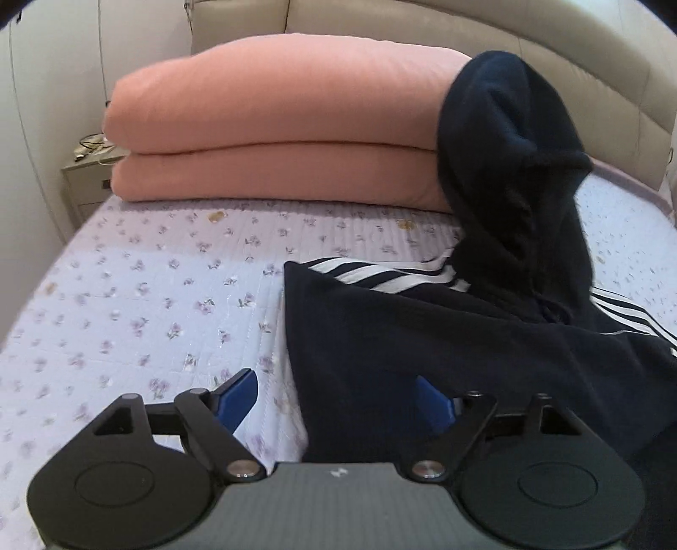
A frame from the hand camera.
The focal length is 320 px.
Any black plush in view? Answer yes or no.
No.

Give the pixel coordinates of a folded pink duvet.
275,126

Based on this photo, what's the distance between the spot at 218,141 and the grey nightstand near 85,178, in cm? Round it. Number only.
86

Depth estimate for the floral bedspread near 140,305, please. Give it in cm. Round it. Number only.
25

